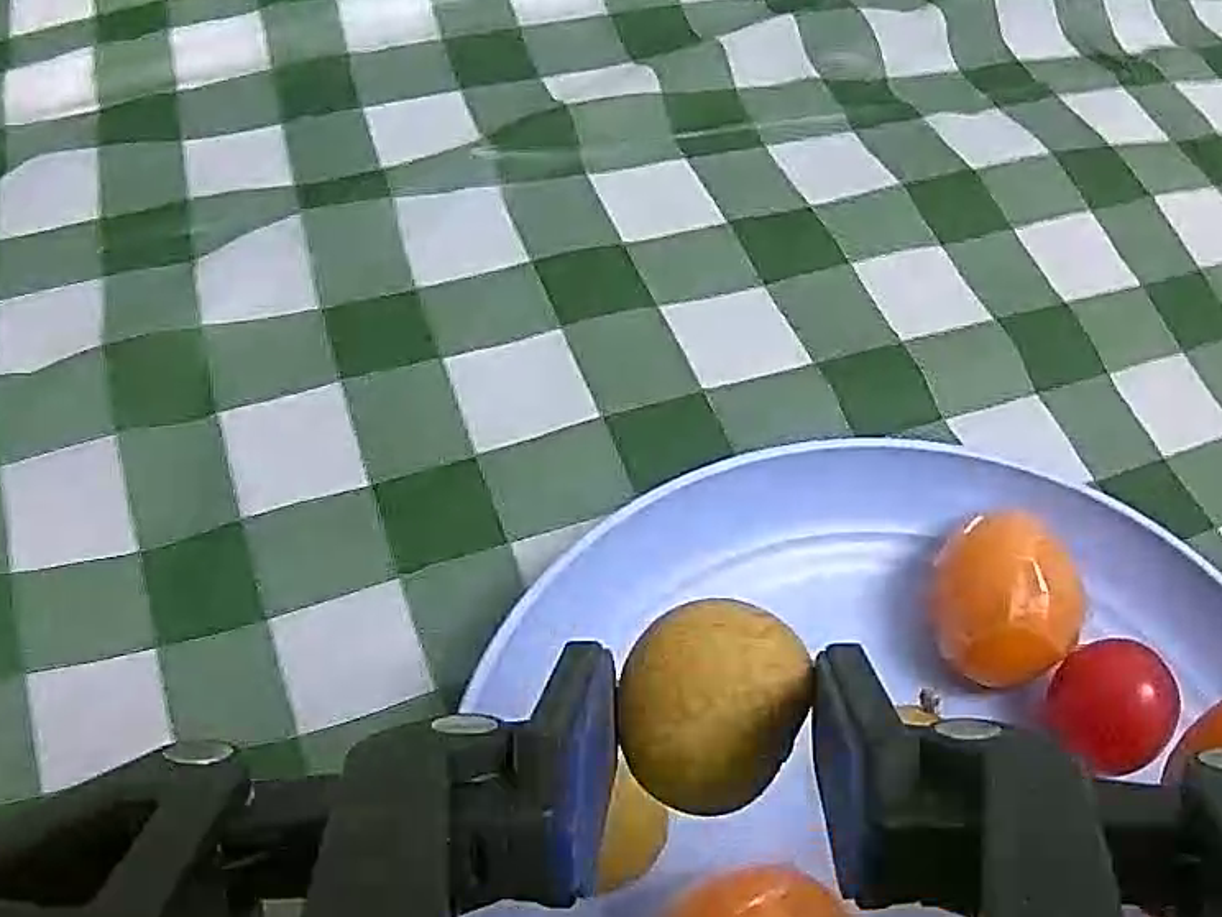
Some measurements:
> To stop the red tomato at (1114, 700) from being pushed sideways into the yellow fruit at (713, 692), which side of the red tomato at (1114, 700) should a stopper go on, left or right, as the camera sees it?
left
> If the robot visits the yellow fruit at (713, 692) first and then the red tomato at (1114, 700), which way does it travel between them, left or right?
right
